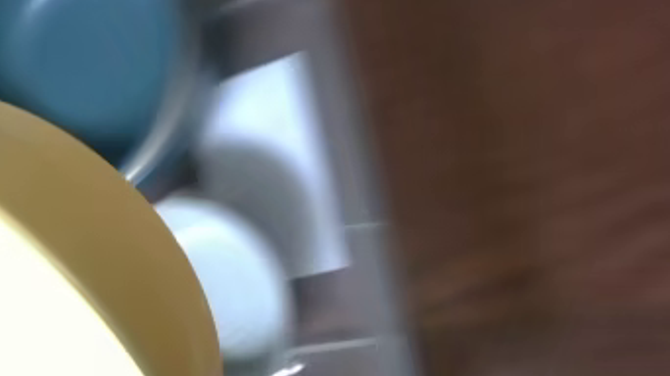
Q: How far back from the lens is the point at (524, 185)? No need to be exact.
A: 34 cm.
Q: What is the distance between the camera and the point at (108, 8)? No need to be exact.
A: 36 cm.
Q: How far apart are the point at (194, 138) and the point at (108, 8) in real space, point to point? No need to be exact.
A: 9 cm.
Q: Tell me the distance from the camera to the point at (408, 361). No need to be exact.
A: 35 cm.
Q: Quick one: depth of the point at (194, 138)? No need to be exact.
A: 38 cm.
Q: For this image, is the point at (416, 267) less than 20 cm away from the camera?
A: No.
